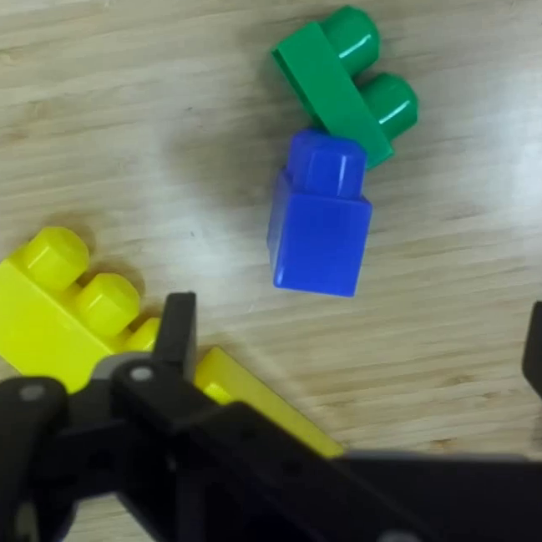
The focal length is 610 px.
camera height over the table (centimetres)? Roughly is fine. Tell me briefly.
It's 28 centimetres up.

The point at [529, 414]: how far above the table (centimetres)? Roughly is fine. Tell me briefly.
Its height is 0 centimetres.

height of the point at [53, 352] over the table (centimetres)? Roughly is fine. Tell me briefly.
It's 3 centimetres up.

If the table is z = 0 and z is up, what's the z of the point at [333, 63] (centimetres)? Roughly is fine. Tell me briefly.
It's 4 centimetres up.

